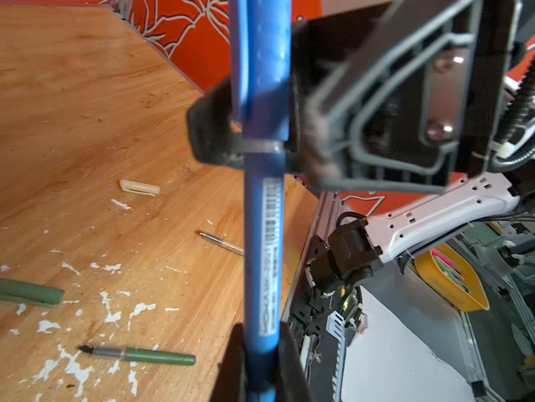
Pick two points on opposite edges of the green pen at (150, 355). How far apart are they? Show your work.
Physical size: about 12.1 cm
Edges: (81, 350), (195, 359)
Apparent size = sqrt((195 - 81)^2 + (359 - 350)^2) = 114 px
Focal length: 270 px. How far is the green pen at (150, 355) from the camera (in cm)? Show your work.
Distance from the camera = focal length * physical size / apparent size = 270 * 12.1 / 114 = 28.7 cm
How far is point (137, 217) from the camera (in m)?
0.390
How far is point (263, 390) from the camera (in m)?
0.080
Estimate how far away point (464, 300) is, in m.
0.770
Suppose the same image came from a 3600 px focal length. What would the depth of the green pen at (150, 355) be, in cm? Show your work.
Distance from the camera = focal length * physical size / apparent size = 3600 * 12.1 / 114 = 382.1 cm
